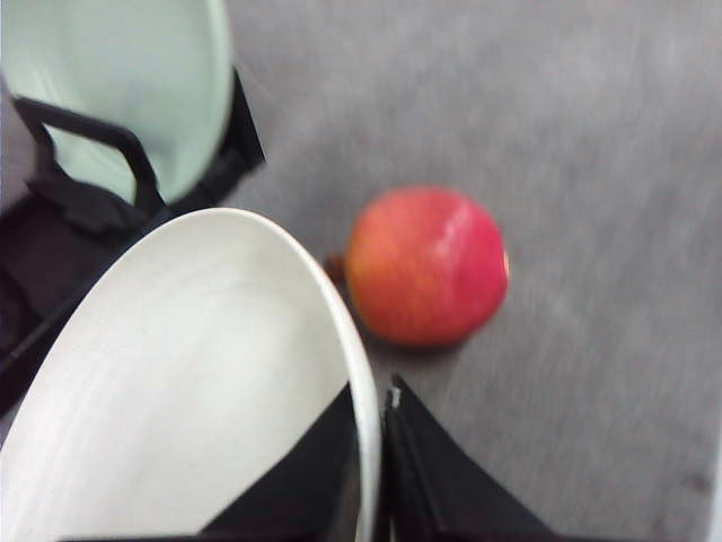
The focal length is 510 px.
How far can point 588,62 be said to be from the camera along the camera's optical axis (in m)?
0.42

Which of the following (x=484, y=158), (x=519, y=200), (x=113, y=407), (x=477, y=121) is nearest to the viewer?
(x=113, y=407)

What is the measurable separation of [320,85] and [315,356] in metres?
0.34

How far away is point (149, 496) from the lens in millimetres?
184

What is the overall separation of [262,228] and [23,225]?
0.28 m

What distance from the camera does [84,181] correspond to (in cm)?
33.9

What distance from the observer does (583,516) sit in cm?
21.2

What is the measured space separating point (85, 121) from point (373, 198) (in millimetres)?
175

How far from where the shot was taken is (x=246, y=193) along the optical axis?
0.36 metres

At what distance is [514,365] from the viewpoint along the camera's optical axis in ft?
0.84

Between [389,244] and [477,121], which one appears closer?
[389,244]

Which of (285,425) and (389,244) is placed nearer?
(285,425)

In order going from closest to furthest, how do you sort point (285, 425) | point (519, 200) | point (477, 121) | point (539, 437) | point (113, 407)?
point (285, 425), point (113, 407), point (539, 437), point (519, 200), point (477, 121)

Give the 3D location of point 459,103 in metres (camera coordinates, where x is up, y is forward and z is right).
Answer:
(0.130, 0.401, 0.065)

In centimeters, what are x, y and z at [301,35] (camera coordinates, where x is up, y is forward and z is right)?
(22.4, 49.2, -7.1)

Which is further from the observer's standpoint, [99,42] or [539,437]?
[99,42]

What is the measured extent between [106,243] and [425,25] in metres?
0.34

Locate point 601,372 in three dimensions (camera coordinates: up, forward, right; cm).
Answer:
(-5.0, 25.1, 11.0)

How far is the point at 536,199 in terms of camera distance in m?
0.33

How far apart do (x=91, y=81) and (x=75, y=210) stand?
96 millimetres

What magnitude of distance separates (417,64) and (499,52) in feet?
0.23

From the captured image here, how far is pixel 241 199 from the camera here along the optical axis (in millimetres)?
357

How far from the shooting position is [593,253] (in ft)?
0.97
